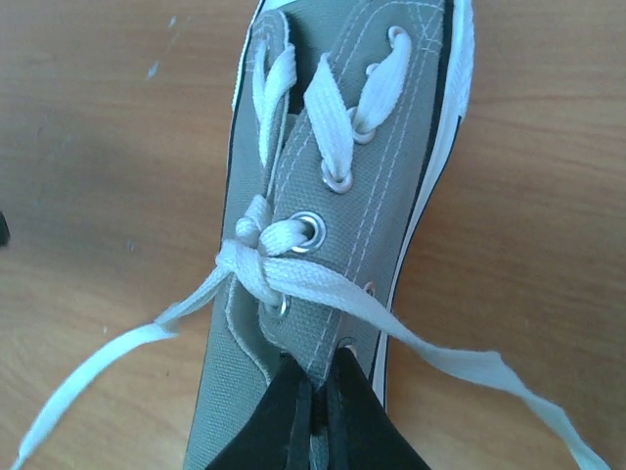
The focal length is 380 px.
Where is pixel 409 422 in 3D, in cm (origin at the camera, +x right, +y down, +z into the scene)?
(4.1, 8.1, 16.3)

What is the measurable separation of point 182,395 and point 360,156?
6.40 inches

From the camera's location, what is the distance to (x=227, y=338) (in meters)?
0.100

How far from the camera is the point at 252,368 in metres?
0.098

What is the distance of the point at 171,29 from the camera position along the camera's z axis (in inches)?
10.34

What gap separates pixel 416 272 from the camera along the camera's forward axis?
0.178m

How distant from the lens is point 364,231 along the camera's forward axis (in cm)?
9.5

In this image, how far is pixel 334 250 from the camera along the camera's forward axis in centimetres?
9.0

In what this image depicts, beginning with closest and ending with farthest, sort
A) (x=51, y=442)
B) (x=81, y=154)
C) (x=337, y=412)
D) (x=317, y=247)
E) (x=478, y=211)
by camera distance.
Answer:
1. (x=337, y=412)
2. (x=317, y=247)
3. (x=478, y=211)
4. (x=51, y=442)
5. (x=81, y=154)

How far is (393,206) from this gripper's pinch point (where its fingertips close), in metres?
0.046

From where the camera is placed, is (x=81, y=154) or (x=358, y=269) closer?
(x=358, y=269)

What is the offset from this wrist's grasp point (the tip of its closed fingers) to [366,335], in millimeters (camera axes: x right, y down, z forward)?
(13, -6, 9)

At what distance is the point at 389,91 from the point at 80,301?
220 mm

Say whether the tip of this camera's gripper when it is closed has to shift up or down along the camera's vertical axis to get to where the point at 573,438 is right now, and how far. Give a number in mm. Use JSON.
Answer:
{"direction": "down", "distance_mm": 44}

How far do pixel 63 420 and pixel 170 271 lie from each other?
0.102 metres

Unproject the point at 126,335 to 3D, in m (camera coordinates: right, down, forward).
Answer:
(-0.105, 0.057, 0.214)

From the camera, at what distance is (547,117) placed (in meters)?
0.177

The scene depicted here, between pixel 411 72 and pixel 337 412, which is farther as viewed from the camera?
pixel 411 72

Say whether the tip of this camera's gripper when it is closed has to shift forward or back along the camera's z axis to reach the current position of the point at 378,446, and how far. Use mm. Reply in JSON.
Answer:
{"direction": "back", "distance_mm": 43}

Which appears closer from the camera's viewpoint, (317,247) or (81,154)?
(317,247)

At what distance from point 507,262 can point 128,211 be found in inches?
8.32

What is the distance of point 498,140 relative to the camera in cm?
18.1

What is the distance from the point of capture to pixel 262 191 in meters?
0.100

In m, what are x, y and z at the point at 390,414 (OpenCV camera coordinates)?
(0.034, 0.078, 0.166)

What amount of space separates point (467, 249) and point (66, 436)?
9.21 inches

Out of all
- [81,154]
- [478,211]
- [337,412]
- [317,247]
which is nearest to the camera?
[337,412]

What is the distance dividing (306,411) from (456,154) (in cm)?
15.3
